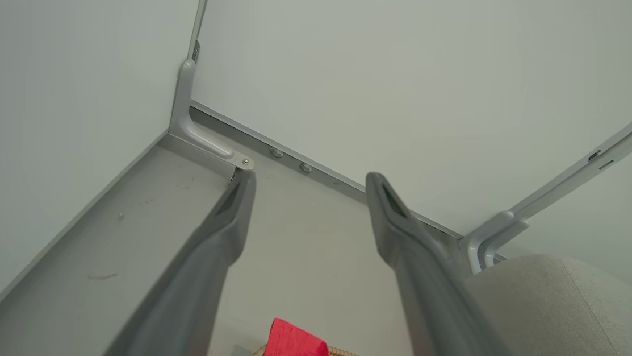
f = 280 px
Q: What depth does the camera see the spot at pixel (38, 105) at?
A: Roughly 232 millimetres
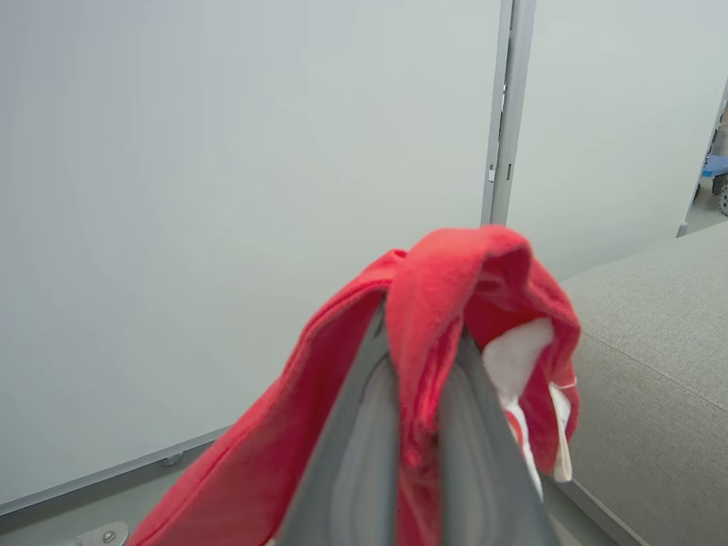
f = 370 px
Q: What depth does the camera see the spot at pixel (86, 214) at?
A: Roughly 475 millimetres
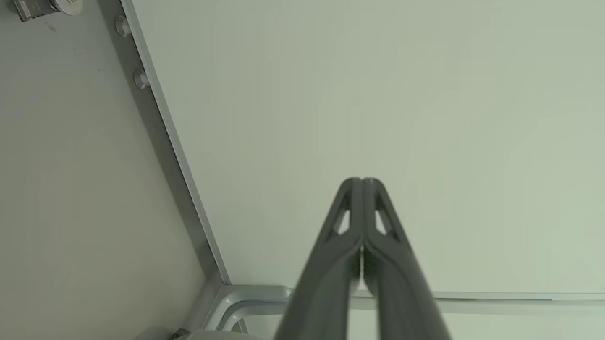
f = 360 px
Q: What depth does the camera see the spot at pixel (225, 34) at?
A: Roughly 613 millimetres
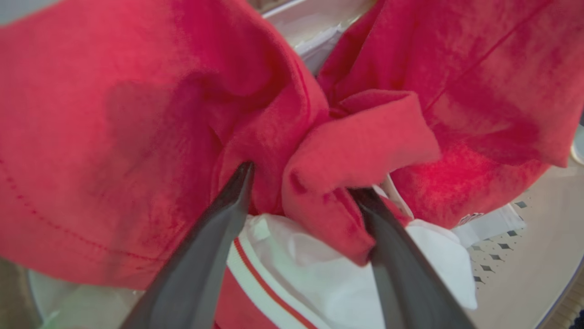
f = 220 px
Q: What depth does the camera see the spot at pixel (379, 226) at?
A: Roughly 74 millimetres
